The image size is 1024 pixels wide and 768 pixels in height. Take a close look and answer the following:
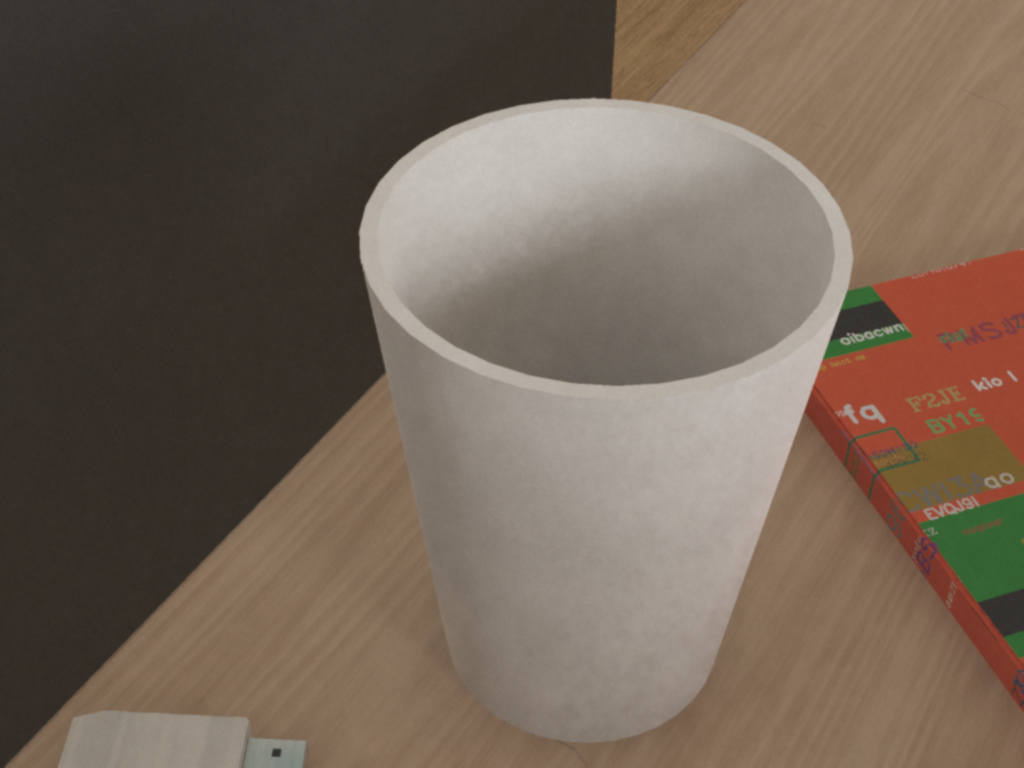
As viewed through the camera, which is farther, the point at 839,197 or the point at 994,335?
the point at 839,197

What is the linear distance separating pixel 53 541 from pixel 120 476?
0.108 feet

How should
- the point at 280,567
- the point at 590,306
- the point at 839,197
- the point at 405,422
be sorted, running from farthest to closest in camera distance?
the point at 839,197, the point at 280,567, the point at 590,306, the point at 405,422

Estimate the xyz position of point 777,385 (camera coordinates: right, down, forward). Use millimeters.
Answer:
(42, 0, 249)

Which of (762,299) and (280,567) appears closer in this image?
(762,299)

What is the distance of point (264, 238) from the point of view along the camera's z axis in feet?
1.810

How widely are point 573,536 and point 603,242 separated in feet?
0.241

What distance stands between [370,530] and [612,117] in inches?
4.67

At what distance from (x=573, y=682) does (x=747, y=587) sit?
65mm

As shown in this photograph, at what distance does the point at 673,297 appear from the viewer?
0.316m

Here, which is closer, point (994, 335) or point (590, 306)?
point (590, 306)

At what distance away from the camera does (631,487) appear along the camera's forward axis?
0.254m

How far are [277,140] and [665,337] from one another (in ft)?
0.833

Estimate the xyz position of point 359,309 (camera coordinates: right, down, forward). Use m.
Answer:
(-0.062, -0.030, 0.632)

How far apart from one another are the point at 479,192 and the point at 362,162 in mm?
302

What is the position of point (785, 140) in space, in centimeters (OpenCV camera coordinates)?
(8.4, -7.5, 48.2)

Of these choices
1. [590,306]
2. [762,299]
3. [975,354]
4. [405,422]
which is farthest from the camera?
[975,354]

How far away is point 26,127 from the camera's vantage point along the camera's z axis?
427mm

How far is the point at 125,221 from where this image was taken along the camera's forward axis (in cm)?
48.0

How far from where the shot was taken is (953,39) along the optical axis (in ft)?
1.729

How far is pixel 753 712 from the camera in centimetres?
32.5

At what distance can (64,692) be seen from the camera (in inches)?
21.33

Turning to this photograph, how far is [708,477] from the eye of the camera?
25.8cm
